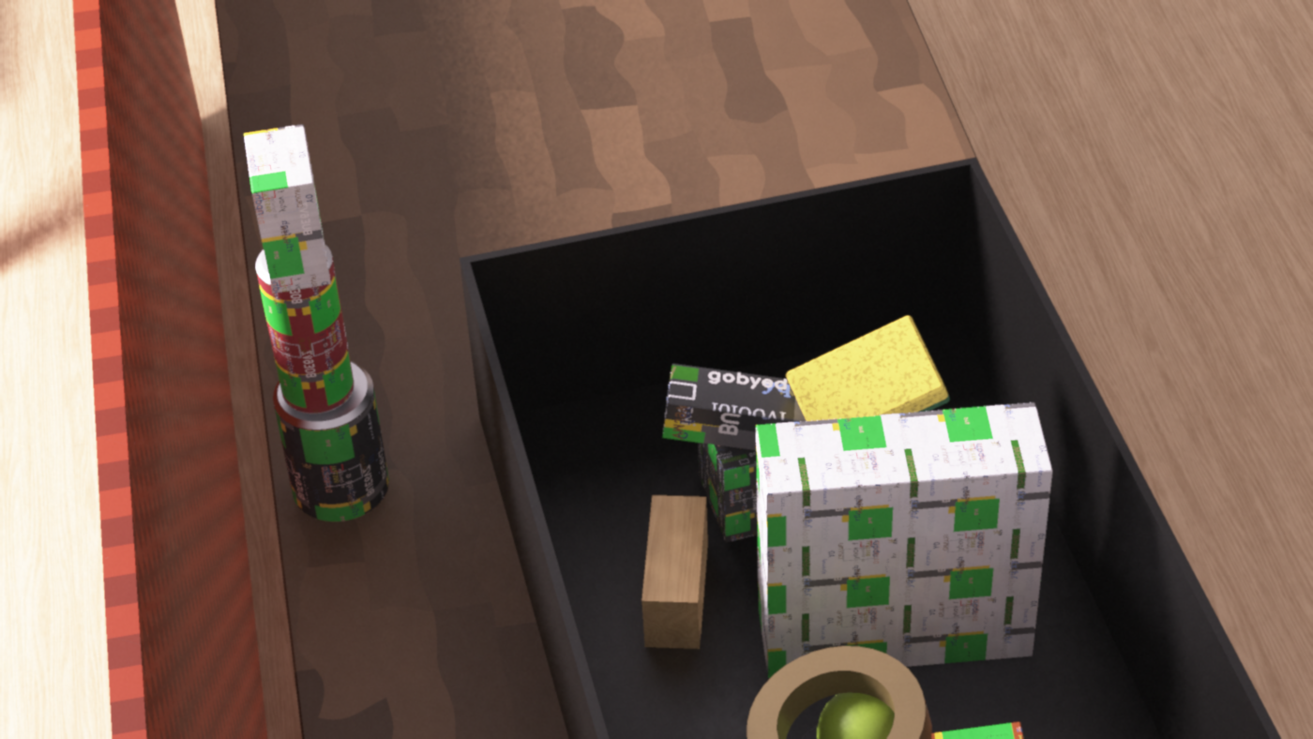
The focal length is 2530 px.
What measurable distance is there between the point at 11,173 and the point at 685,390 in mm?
1609

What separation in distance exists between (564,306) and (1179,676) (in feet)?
1.776

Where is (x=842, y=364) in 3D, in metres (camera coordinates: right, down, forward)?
(0.131, -0.004, 1.785)

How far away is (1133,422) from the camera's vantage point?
109.92 inches

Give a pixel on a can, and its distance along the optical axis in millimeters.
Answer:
[335, 454], 1857 millimeters

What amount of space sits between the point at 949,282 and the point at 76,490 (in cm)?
118.3

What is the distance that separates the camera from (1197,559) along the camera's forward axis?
265.1 centimetres

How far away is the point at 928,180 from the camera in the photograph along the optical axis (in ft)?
6.296

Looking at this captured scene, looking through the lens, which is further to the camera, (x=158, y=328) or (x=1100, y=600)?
(x=158, y=328)

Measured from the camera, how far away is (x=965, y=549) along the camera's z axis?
1707mm

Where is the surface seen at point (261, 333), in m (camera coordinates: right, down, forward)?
(-0.322, -0.029, 2.062)

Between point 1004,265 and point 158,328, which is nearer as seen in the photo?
point 1004,265

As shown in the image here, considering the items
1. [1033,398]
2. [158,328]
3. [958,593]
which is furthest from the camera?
[158,328]

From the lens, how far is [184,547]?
1937 millimetres

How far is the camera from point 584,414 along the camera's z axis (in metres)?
1.979

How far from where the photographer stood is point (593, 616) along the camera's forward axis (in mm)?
1837

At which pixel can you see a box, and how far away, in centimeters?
(902,534), 169.1 centimeters

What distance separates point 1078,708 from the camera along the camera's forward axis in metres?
1.763

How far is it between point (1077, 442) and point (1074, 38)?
157.1 centimetres
